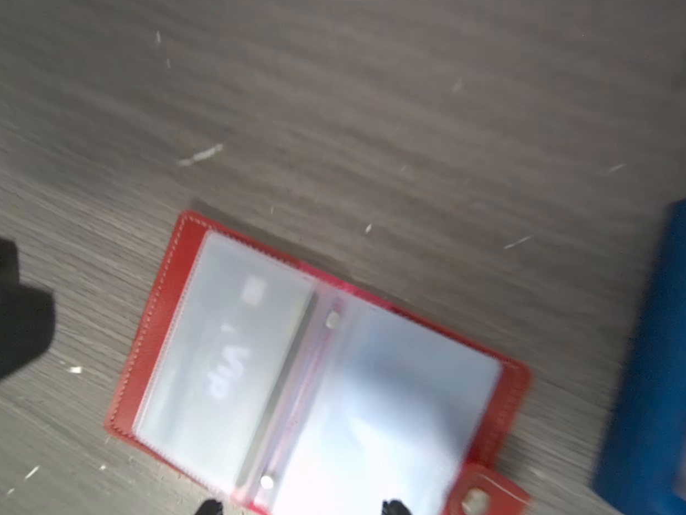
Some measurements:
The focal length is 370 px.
What is the depth value of the grey credit card at column 225, row 361 (centimeters)?
Depth: 16.7 cm.

What's the grasp width for the grey credit card at column 225, row 361 (centimeters)?
About 5.5 cm, judging by the image.

Please report the distance between the lens and the pale card at column 393, row 408. I need it in centimeters.
Its depth is about 15.4 cm.

Work out how far the red card holder at column 163, row 292 is from the camera's viewpoint. I need it in centimeters.
It's roughly 17.4 cm from the lens.

